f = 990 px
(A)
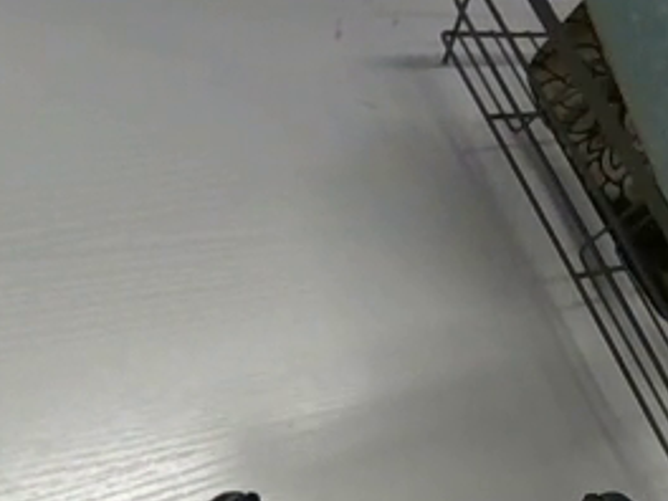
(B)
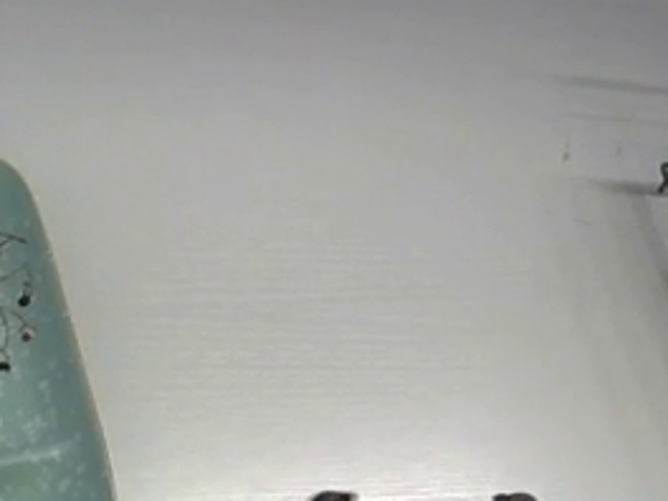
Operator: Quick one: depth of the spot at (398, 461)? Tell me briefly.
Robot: The spot at (398, 461) sits 45.2 cm from the camera.
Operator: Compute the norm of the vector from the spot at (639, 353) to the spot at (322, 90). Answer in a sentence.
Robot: A string stretched from the spot at (639, 353) to the spot at (322, 90) would measure 23.3 cm.
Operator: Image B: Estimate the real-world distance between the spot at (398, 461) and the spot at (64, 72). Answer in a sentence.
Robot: The distance of the spot at (398, 461) from the spot at (64, 72) is about 25.6 cm.
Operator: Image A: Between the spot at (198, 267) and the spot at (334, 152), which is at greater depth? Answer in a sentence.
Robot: Between the spot at (198, 267) and the spot at (334, 152), the greater distance from the camera belongs to the spot at (334, 152).
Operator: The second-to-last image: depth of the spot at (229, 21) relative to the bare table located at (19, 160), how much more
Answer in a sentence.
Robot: The spot at (229, 21) sits deeper in the scene than the bare table located at (19, 160), by 10.5 cm.
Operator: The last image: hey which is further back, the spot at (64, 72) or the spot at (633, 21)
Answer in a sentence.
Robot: Comparing the spot at (64, 72) with the spot at (633, 21), the object at greater depth is the spot at (633, 21).
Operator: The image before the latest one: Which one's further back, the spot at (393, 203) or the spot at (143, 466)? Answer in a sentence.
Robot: Between the spot at (143, 466) and the spot at (393, 203), the one that lies farther from the camera is the spot at (393, 203).
